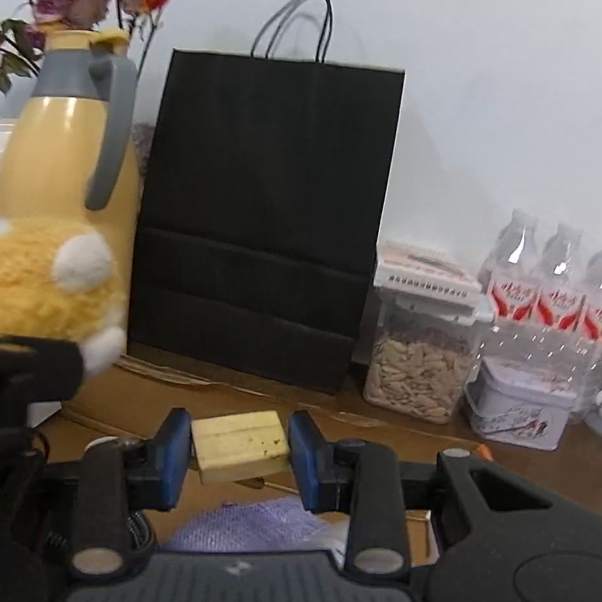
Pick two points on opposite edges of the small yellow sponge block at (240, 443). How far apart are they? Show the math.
Real size: about 1.8 cm
Opposite edges: (236, 414), (245, 480)
Size in the image = sqrt((245 - 236)^2 + (480 - 414)^2) = 67 px
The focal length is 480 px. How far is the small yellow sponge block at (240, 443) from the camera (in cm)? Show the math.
Depth = focal length * real size / size in the image = 480 * 1.8 / 67 = 12.9 cm
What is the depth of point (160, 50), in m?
0.56
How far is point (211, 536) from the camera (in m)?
0.21
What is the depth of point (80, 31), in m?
0.35
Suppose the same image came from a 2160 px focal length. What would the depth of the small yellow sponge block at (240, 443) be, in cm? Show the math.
Depth = focal length * real size / size in the image = 2160 * 1.8 / 67 = 58.0 cm
